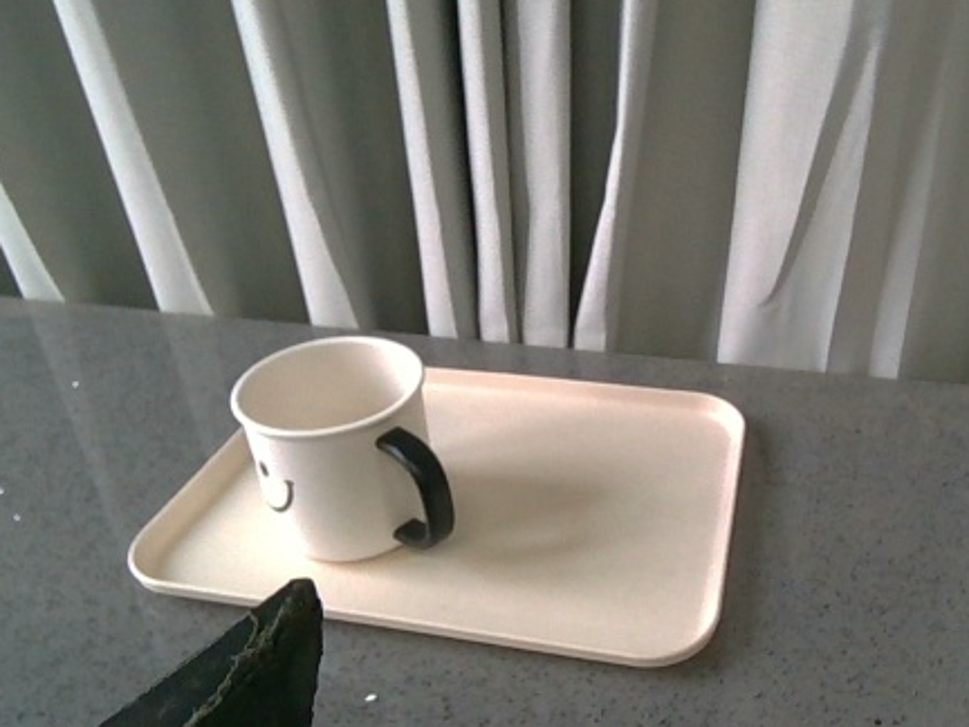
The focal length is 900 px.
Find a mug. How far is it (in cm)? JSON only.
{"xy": [333, 445], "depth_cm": 41.5}
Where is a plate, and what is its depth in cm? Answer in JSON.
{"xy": [600, 512], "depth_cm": 49.7}
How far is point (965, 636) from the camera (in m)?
0.416
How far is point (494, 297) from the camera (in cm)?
64.5
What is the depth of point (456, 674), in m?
0.401
